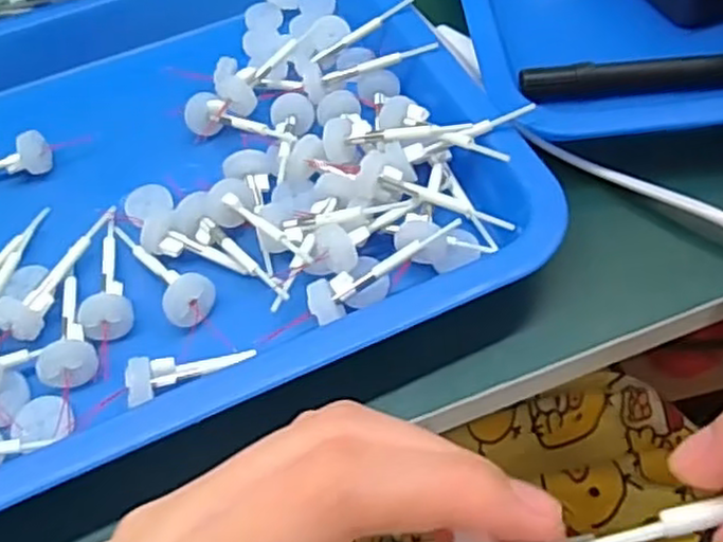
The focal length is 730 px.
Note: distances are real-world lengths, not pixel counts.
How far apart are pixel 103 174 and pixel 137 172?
0.64 inches

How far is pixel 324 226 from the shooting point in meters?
0.297

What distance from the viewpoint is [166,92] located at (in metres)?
0.384

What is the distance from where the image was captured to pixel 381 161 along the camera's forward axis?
30.4 centimetres

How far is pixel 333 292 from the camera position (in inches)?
11.43

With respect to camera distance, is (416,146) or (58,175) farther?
(58,175)

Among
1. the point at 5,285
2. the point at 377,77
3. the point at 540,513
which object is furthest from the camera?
the point at 377,77

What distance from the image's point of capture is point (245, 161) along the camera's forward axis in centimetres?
32.9

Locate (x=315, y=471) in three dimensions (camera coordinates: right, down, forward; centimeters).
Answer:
(-0.8, 3.4, 13.6)

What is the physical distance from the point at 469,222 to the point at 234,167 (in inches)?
4.27

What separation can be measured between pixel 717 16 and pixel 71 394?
1.194 ft

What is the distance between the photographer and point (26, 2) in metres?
0.391

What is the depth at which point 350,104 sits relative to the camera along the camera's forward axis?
34.8 cm

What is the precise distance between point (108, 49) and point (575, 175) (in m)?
0.273

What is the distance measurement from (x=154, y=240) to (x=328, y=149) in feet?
0.278

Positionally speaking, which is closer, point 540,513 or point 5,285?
point 540,513

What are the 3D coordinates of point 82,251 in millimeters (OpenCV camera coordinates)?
(-121, -10, 319)

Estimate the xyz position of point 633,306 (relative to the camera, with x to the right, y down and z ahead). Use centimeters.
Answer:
(11.4, 1.3, 31.0)

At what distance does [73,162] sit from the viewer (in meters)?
0.362

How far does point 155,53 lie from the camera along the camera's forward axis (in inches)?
15.21

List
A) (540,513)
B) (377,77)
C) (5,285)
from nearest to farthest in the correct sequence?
1. (540,513)
2. (5,285)
3. (377,77)

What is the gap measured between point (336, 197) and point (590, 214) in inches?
4.52
